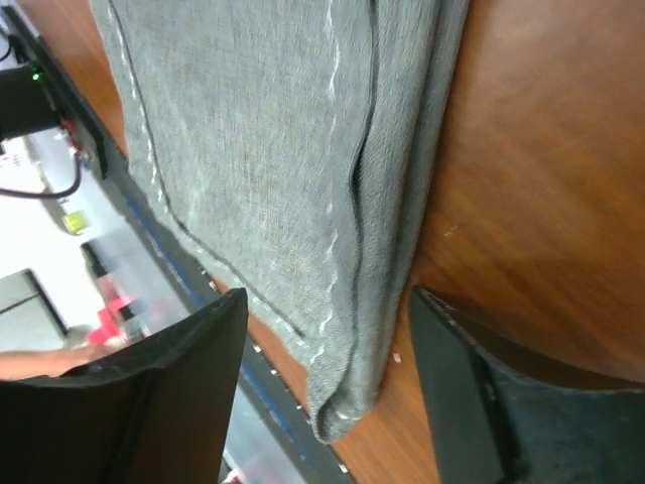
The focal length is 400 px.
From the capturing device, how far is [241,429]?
52.4 cm

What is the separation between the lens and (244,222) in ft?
0.720

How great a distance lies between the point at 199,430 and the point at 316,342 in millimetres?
115

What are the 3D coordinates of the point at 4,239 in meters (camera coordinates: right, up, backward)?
(-1.721, 0.046, -2.066)

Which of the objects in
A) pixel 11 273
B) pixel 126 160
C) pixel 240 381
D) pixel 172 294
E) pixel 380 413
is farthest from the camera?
pixel 11 273

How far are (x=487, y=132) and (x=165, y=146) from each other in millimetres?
218

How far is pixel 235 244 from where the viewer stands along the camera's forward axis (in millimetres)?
241

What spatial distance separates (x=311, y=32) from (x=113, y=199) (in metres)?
0.412

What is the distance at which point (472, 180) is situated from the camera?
0.370ft

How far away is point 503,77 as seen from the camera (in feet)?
0.307

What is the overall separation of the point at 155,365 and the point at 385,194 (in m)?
0.079

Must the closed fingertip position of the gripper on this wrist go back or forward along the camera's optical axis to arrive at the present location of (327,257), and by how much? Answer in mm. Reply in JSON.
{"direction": "forward", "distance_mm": 20}

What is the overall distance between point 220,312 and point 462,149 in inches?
3.25

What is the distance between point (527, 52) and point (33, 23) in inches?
19.28

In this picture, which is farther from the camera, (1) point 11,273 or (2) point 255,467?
(1) point 11,273

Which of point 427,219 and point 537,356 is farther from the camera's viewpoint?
point 427,219

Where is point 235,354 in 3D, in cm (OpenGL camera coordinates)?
(-3.1, -3.5, -13.1)

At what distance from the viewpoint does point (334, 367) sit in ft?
0.646

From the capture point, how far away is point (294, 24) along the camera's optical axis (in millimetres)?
129

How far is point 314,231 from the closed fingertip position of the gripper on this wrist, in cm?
3.3

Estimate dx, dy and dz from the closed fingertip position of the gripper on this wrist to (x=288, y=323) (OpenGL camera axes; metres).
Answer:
(-0.023, -0.025, -0.081)

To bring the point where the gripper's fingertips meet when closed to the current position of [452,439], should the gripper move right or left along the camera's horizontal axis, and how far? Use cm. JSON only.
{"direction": "right", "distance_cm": 3.2}

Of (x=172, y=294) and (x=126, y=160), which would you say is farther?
(x=172, y=294)

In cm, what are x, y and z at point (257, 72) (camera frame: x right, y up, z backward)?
(-2.9, 6.9, -15.5)

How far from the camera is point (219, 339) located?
111mm

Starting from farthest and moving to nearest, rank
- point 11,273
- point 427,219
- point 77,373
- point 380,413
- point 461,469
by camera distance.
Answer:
point 11,273
point 380,413
point 427,219
point 461,469
point 77,373

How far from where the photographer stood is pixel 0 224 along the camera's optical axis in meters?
2.026
